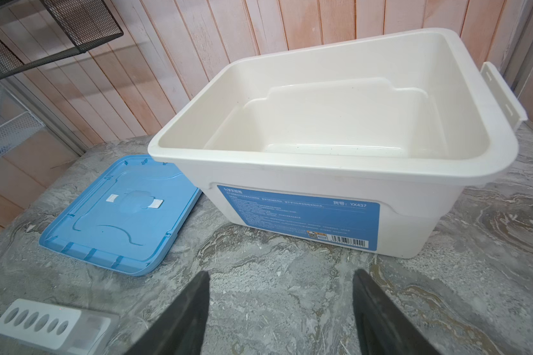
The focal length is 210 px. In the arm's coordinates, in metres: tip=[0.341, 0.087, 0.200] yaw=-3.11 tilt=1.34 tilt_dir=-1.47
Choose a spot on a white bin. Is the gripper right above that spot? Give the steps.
White bin: at (334, 143)
Going straight down, the gripper lands: below the image
Gap right in the image ≈ 0.065 m
Gap up in the image ≈ 0.291 m
Image right, in the arm's axes = (cos(yaw), sin(yaw)) = (cos(-3.11), sin(-3.11)) = (-1.000, -0.032)
Image up, in the arm's axes = (-sin(yaw), cos(yaw)) = (0.032, -1.000)
Move = gap right × image right + gap up × image up = 0.065 × (-1.000, -0.032) + 0.291 × (0.032, -1.000) = (-0.056, -0.293) m
Goal = tip + move = (0.341, 0.087) + (-0.056, -0.293) = (0.285, -0.206) m
Distance to move = √((-0.056)² + (-0.293)²) = 0.298 m
Lined up (within 0.02 m)? 0.298 ≥ 0.02, so no
